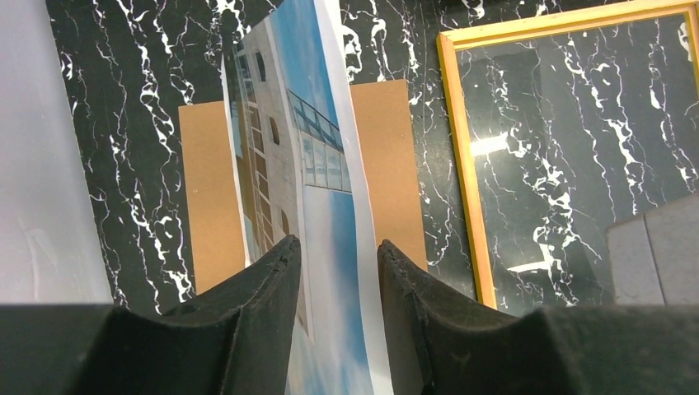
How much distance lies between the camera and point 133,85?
18.89 inches

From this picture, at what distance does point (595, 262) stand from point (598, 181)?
4.07 inches

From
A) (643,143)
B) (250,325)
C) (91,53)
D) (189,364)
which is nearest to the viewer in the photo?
(189,364)

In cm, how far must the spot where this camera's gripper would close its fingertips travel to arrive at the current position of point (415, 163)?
33.0

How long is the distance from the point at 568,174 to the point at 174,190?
516mm

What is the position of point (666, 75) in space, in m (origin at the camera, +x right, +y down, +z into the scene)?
(0.415, -0.161, 0.451)

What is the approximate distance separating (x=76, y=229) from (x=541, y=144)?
0.616 metres

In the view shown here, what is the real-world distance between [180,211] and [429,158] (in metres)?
0.336

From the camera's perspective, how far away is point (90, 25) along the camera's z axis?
1.589 ft

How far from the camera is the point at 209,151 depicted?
0.471 meters

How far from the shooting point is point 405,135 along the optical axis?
46.0 cm

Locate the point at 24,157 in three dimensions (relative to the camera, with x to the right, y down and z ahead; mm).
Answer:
(-373, -51, 412)

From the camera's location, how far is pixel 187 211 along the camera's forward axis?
47.3 cm

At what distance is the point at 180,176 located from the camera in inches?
18.68

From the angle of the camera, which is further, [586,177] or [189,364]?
[586,177]

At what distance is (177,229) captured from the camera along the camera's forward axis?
1.553ft

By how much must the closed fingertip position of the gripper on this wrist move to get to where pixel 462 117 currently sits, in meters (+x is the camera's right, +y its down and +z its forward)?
(0.153, -0.124, 0.300)

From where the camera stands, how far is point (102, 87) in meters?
0.482

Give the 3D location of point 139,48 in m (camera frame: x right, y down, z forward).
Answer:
(-0.277, -0.208, 0.481)

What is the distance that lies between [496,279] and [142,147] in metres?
0.499

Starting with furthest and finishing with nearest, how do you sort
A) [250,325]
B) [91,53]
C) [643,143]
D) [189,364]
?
1. [91,53]
2. [643,143]
3. [250,325]
4. [189,364]

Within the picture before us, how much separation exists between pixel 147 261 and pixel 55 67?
0.296m

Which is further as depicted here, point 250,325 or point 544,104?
point 544,104

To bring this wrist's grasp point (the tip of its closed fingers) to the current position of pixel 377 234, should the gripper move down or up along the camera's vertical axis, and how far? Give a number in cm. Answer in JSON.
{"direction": "down", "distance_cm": 2.6}

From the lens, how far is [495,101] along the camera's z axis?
460mm

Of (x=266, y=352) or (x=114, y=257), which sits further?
(x=114, y=257)

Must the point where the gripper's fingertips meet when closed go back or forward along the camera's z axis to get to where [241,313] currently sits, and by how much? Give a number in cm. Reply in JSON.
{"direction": "back", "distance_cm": 7.8}
